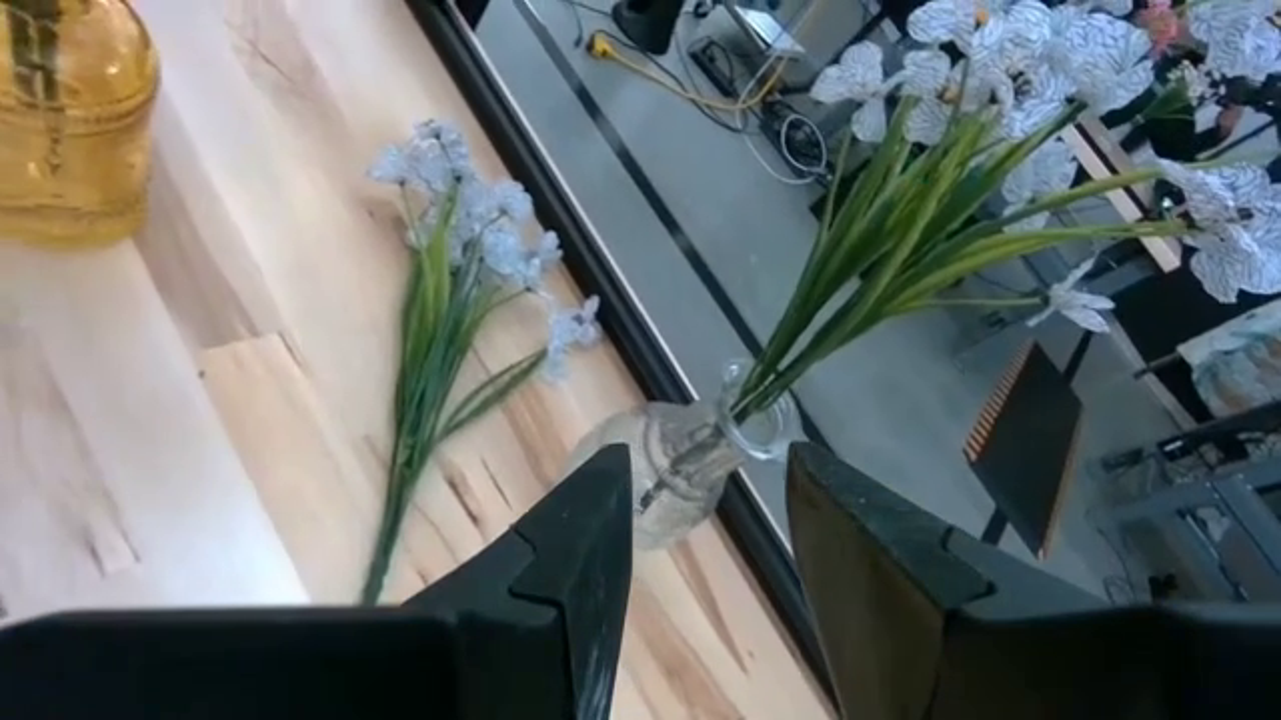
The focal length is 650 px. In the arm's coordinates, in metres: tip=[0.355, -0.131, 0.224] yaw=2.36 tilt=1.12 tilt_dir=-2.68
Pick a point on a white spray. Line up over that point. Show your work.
White spray: pixel (451, 261)
Where the gripper would land: (365, 693)
Offset right in the image ≈ -0.019 m, ignoring height (the point only appears right of the landing spot because of the viewpoint)
Offset up in the image ≈ 0.215 m
Image right, in the arm's axes = (cos(yaw), sin(yaw)) = (cos(2.36), sin(2.36)) = (-0.710, 0.704)
Image up, in the arm's axes = (-sin(yaw), cos(yaw)) = (-0.704, -0.710)
Move = offset right * image right + offset up * image up = -0.019 * (-0.710, 0.704) + 0.215 * (-0.704, -0.710) = (-0.138, -0.166) m
Target = tip + move = (0.355, -0.131) + (-0.138, -0.166) = (0.217, -0.297) m
Length of the move = sqrt((-0.138)^2 + (-0.166)^2) = 0.216 m
Lined up to begin with (within 0.02 m)? 0.216 >= 0.02, so no
